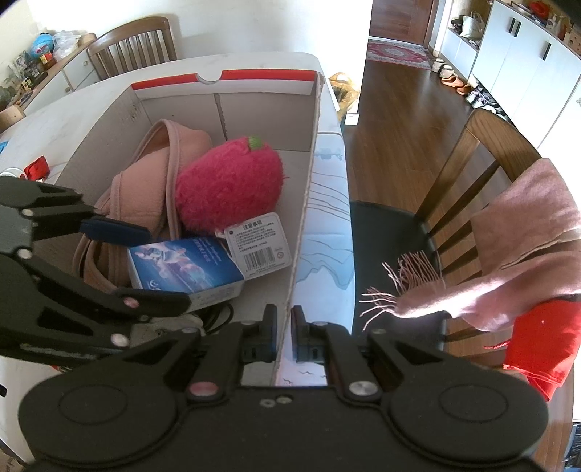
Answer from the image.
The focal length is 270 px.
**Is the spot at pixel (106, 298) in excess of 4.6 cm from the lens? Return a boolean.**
True

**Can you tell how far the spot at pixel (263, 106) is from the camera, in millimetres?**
Close to 247 mm.

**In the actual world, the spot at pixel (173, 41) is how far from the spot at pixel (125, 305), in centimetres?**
Roughly 123.2 cm in a straight line.

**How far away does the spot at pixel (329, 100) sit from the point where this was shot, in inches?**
It's roughly 14.2 in from the lens.

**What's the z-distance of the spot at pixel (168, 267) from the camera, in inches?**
6.7 in, roughly.

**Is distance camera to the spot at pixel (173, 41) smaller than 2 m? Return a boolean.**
True

